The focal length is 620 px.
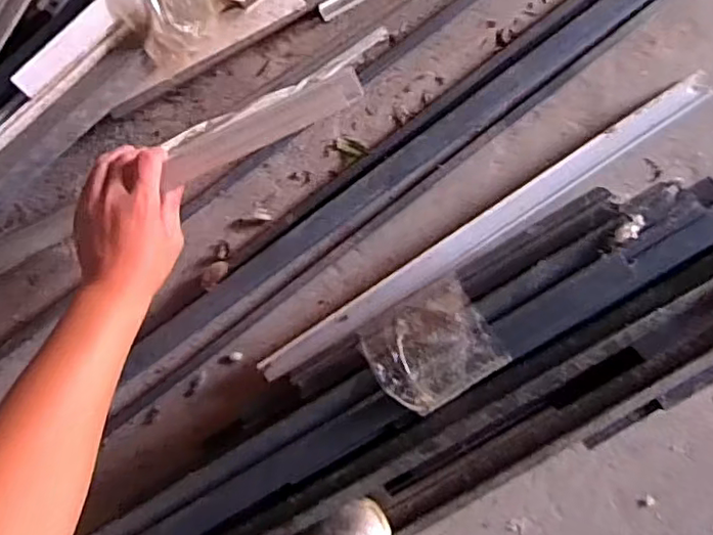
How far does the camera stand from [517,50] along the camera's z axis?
0.606 m

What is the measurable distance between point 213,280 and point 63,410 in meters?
0.216

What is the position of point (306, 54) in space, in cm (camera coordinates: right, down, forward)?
(-5.3, -22.5, 64.4)

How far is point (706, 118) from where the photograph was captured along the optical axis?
2.007ft

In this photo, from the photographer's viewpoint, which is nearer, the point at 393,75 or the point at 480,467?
the point at 480,467

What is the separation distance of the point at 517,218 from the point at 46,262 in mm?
509

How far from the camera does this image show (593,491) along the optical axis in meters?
0.625

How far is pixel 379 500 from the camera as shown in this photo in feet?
2.029

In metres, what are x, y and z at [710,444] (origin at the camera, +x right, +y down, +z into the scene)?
(0.346, 0.173, 0.612)

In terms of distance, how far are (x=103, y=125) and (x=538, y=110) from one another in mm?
464

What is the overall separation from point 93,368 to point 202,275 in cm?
18.5

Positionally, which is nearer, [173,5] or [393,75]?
[173,5]

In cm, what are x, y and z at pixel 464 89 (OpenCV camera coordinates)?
(10.9, -17.9, 61.7)

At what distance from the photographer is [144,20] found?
0.554 metres

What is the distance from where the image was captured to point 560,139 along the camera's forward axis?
0.619 meters

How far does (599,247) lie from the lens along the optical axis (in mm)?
514

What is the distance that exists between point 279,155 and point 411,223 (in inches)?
6.27

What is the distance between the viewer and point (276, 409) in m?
0.571

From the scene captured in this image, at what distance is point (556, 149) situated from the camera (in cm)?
62.0

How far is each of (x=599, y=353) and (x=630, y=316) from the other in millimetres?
42

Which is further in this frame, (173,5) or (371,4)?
(371,4)
